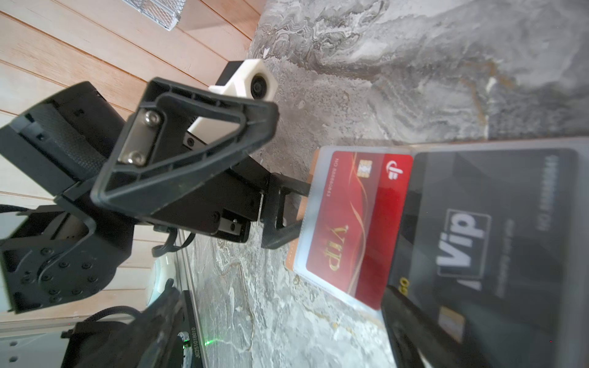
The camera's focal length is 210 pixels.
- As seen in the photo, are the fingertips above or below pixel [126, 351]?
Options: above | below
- above
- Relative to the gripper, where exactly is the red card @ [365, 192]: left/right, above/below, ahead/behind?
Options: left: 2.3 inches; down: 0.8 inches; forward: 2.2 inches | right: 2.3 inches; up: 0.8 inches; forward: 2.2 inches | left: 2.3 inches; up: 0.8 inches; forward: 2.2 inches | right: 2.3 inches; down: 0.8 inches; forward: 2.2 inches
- right: 2.3 inches; up: 0.8 inches; forward: 2.2 inches
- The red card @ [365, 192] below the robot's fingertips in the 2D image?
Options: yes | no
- no
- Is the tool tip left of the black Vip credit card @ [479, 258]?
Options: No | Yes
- Yes
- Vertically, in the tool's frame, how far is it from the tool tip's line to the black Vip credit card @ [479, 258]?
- up: 0.8 inches
